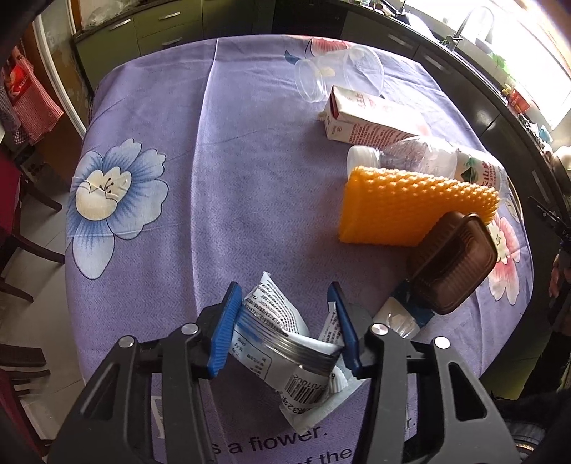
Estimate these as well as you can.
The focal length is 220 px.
Q1. Who's farther from the camera here, the point at [242, 83] or the point at [282, 203]?
A1. I'd go with the point at [242, 83].

Q2. Depth reading at the point at [213, 93]?
A2. Approximately 0.206 meters.

Q3. Depth order question: does the point at [101, 267] come after the point at [152, 188] going away from the camera?
A3. No.

Q4. What distance separates the point at [145, 295] from the camera?
A4. Maybe 0.124 meters.

Q5. Please give distance of the point at [101, 267] from the point at [152, 188].
A5. Close to 0.077 meters.

Q6. Q: distance between the point at [282, 203] and the point at [262, 303]?
A6. I get 0.088 meters.

